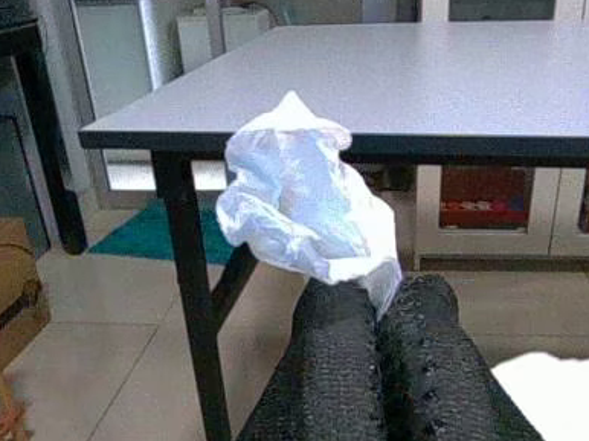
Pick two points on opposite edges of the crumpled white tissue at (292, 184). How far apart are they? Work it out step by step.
Actual size ≈ 3.1 cm
Opposite edges: (227, 151), (394, 235)
Size in the image = √((394 - 227)² + (235 - 151)²) = 187 px
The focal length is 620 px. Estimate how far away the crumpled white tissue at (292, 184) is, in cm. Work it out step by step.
Distance from the camera = focal length × actual size / size in the image = 620 × 3.1 / 187 = 10.3 cm
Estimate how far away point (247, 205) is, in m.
0.10
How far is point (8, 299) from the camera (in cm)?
135.5
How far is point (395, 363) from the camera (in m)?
0.07
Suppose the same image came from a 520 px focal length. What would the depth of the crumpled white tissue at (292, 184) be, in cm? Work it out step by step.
Distance from the camera = focal length × actual size / size in the image = 520 × 3.1 / 187 = 8.6 cm
